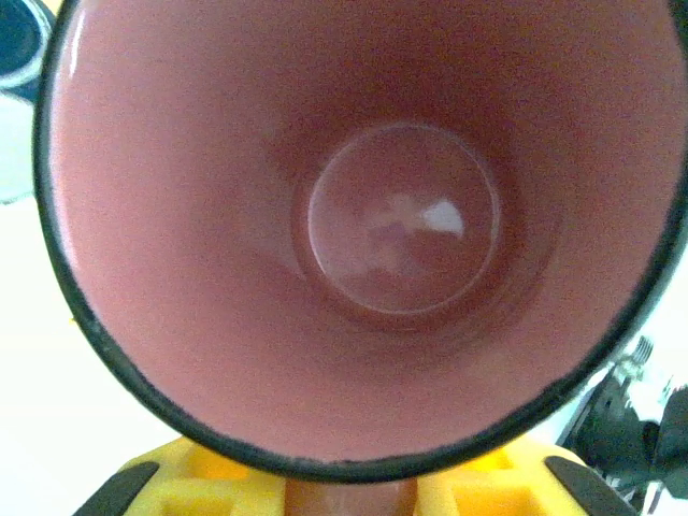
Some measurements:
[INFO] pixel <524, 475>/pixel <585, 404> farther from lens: pixel <585, 404>
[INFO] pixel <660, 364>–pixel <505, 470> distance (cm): 60.5
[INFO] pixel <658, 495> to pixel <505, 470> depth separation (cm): 34.7
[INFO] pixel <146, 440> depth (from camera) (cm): 24.6
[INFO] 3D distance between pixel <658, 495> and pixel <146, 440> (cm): 46.8
